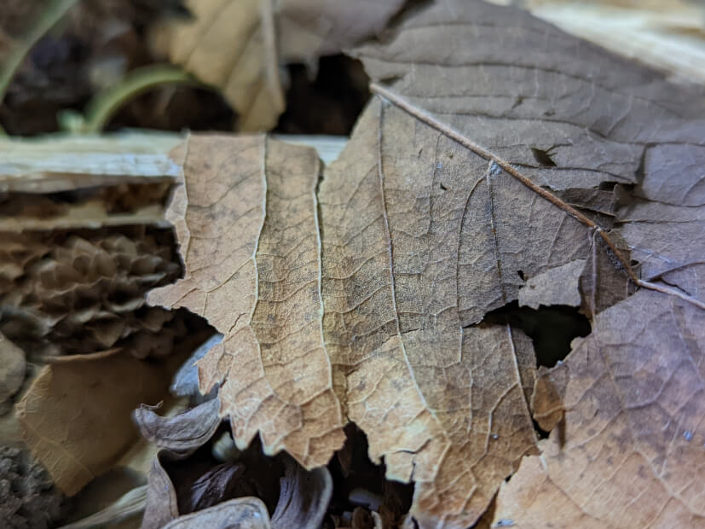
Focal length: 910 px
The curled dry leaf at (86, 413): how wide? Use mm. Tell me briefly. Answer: The curled dry leaf at (86, 413): about 15mm.
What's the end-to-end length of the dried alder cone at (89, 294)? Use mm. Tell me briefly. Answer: Estimated 19mm.
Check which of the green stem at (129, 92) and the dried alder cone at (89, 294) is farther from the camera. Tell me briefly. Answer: The green stem is the farther one.
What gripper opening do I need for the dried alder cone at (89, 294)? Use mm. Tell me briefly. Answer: I'd put it at 12mm.
